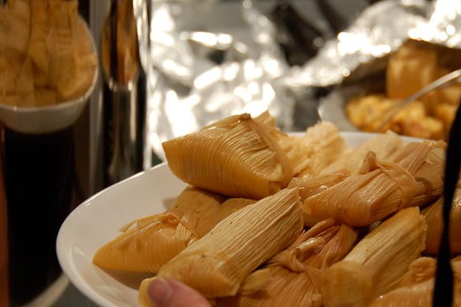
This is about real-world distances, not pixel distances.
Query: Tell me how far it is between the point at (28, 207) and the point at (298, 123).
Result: 55.4 cm.
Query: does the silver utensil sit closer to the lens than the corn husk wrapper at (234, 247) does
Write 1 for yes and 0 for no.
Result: 0
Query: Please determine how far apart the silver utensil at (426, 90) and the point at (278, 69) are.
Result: 27.6 cm.
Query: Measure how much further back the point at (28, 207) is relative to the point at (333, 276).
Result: 15.6 cm.
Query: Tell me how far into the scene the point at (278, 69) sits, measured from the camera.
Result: 138.3 cm.
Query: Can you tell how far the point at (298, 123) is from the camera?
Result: 127.8 cm.
